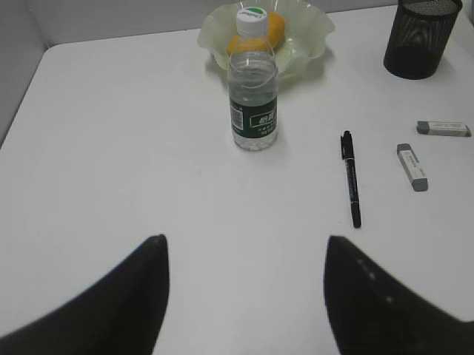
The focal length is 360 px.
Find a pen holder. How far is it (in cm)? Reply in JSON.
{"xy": [424, 22], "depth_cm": 48.4}
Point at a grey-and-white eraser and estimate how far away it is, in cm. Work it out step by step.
Position in the image: (417, 177)
Edges: (401, 144), (424, 191)
Size in pixels = √((424 − 401)² + (191 − 144)²) = 52 px
Physical size ≈ 6.5 cm
Depth = focal length × physical size ÷ size in pixels = 360 × 6.5 ÷ 52 = 45.0 cm
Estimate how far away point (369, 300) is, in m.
0.083
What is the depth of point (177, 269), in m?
0.375
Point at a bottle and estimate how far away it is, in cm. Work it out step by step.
Position in the image: (252, 74)
Edges: (228, 79), (277, 79)
Size in pixels = 277 − 228 = 49 px
Physical size ≈ 5.5 cm
Depth = focal length × physical size ÷ size in pixels = 360 × 5.5 ÷ 49 = 40.4 cm
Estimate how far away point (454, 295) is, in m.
0.341
